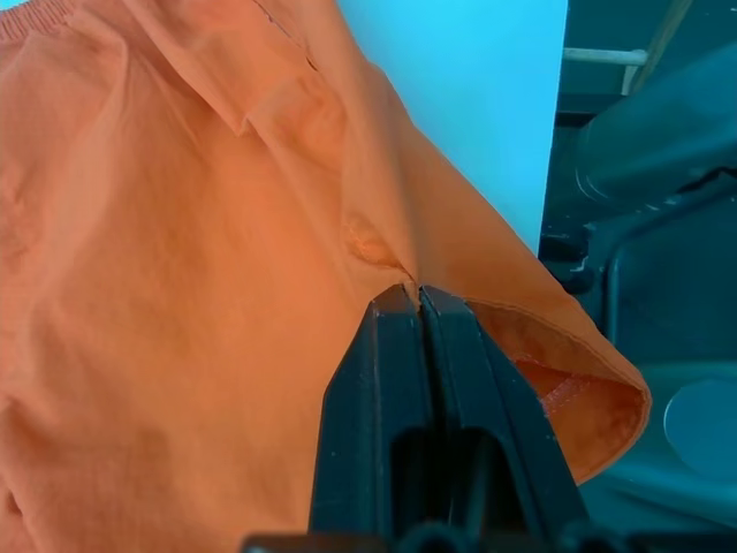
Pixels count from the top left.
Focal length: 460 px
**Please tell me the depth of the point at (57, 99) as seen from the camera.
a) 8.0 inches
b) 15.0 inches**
a

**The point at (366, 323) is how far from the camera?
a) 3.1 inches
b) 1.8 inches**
a

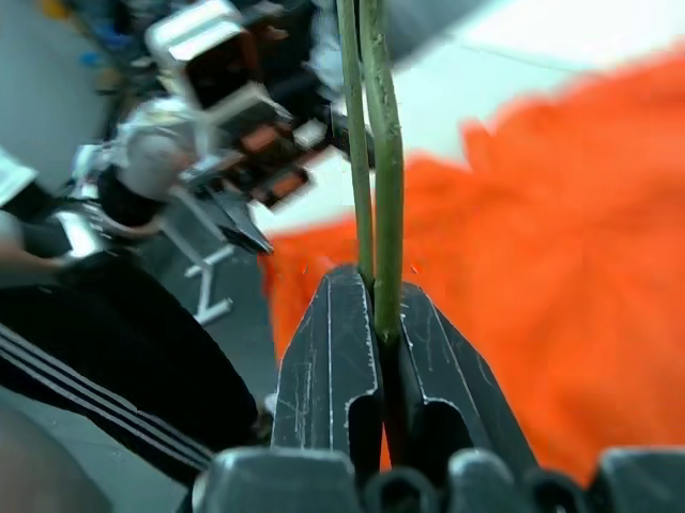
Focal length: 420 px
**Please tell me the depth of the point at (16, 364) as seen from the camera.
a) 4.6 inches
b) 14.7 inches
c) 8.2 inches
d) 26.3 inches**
d

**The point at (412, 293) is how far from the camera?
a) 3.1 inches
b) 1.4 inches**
a

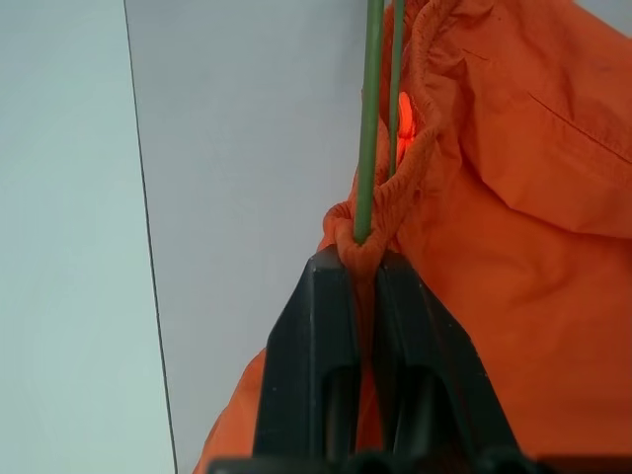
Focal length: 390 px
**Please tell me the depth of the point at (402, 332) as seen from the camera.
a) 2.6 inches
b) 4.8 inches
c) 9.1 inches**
a

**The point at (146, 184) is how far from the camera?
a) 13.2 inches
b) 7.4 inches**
a

